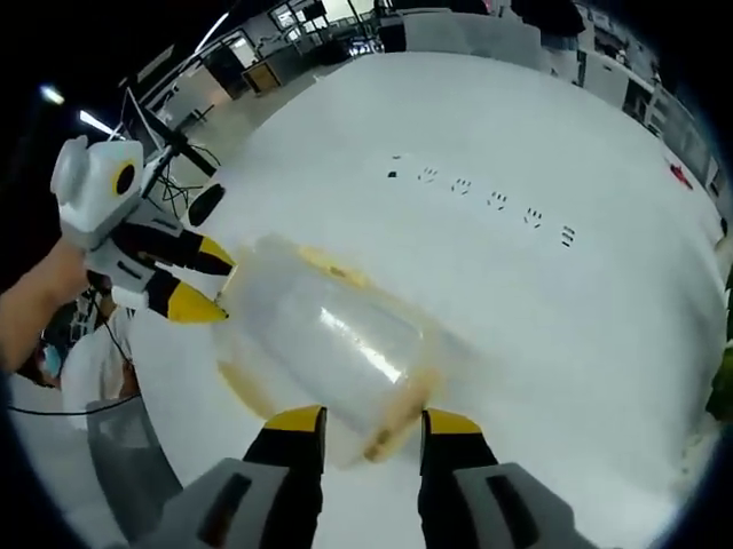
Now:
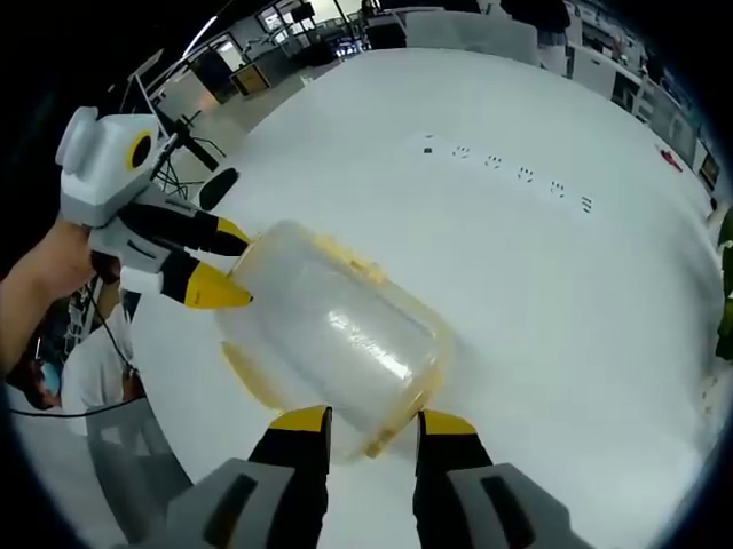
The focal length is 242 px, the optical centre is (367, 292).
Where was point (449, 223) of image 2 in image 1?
[397, 260]
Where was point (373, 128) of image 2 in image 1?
[347, 147]
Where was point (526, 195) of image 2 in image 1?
[492, 226]
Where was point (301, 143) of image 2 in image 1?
[281, 161]
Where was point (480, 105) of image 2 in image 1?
[464, 117]
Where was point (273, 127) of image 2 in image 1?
[262, 140]
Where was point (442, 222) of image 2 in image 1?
[390, 258]
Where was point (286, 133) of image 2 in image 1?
[272, 148]
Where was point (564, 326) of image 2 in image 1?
[507, 381]
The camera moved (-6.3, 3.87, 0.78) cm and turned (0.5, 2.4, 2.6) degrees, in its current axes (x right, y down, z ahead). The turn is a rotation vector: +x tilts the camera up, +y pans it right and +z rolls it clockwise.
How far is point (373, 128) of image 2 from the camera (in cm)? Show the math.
In image 1: (347, 147)
Lens distortion: too large to triangulate
Estimated depth: about 31.1 cm
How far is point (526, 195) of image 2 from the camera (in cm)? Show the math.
In image 1: (492, 226)
Lens distortion: too large to triangulate
Estimated depth: about 20.7 cm
